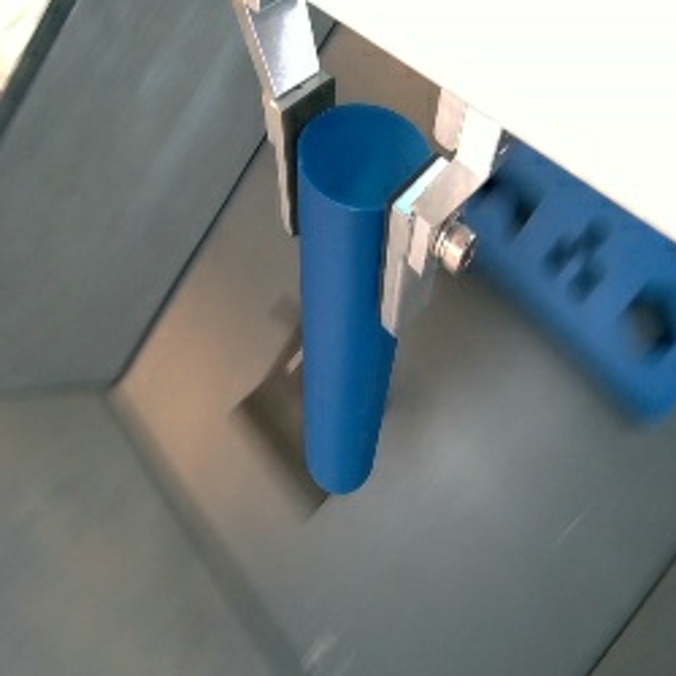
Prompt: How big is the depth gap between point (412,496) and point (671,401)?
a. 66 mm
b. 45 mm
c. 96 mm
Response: c

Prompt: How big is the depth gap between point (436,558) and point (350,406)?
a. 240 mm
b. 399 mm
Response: a

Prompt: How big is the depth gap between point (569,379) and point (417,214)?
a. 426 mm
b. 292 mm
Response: b

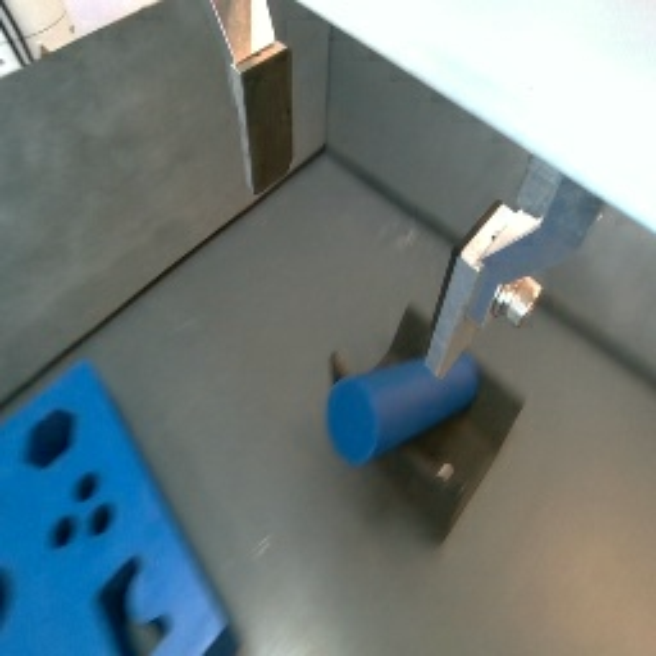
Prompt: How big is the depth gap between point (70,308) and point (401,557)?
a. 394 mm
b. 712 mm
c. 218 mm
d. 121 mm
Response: d

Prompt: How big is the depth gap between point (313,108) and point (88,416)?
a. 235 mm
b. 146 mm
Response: a

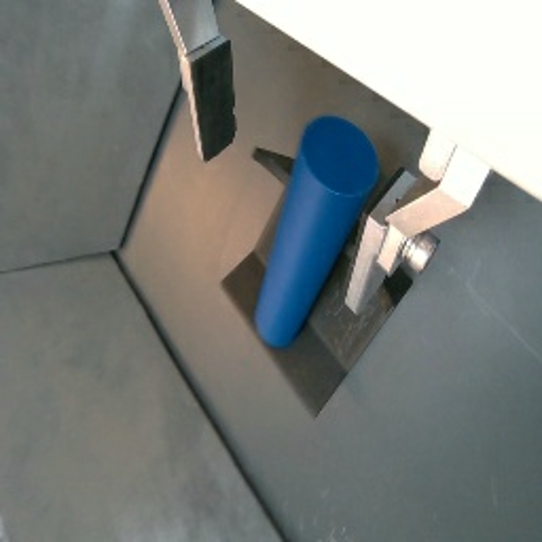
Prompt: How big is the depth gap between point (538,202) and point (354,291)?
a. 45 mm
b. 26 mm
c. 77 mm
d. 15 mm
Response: c

